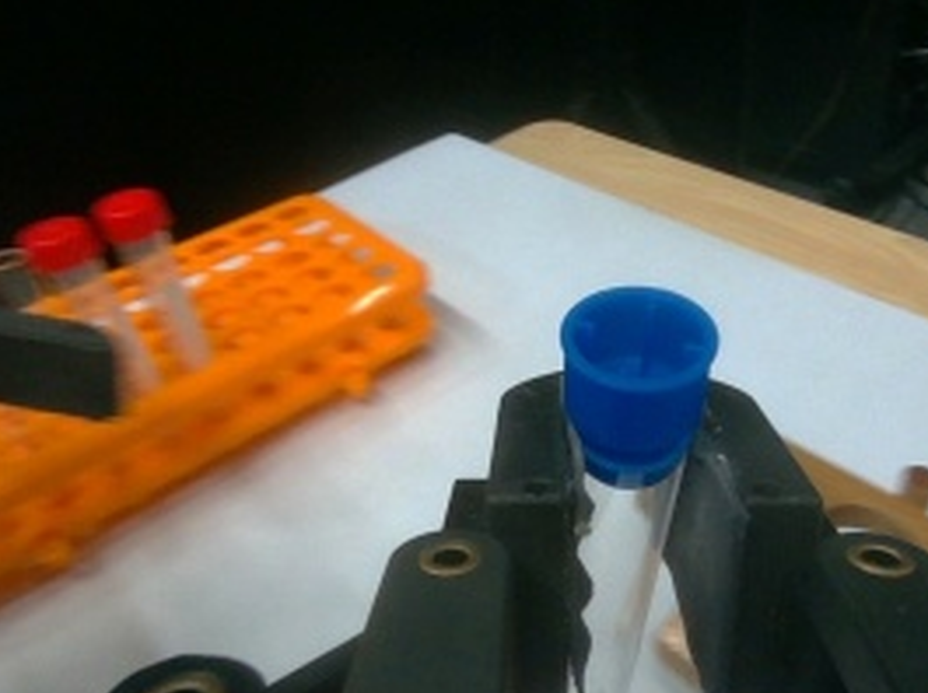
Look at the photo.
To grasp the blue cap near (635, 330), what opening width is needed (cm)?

1.3 centimeters

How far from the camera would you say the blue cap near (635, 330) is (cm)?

7.4 centimeters

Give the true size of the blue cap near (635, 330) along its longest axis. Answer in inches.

0.8 inches

